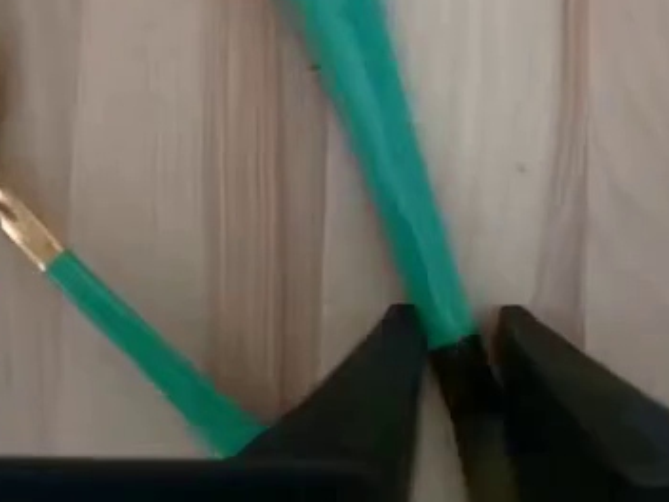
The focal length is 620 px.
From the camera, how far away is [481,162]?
7.2cm

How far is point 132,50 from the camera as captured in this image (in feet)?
0.254

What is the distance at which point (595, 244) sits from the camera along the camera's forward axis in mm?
72

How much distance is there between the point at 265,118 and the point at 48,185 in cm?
2.7

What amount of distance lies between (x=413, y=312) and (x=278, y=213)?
0.021 metres

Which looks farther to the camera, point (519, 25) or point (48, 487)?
point (519, 25)

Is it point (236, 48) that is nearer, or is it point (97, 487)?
point (97, 487)

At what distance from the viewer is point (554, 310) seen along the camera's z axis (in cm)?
7.5

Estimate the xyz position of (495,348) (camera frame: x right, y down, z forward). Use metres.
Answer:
(0.021, 0.013, 0.080)

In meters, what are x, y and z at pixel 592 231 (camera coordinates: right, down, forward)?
(0.031, -0.002, 0.072)

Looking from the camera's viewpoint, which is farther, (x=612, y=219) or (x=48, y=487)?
(x=612, y=219)

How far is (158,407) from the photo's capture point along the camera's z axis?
0.264 feet

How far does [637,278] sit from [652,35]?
1.17 inches

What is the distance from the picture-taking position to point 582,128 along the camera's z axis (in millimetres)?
71

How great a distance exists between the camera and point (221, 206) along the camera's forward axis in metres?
0.078

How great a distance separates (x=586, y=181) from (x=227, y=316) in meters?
0.047

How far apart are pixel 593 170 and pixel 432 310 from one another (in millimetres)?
26

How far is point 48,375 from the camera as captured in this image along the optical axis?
0.080m

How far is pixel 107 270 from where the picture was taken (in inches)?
3.09

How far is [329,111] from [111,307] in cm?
3.6

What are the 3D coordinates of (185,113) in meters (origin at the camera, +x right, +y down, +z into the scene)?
(-0.018, -0.017, 0.078)
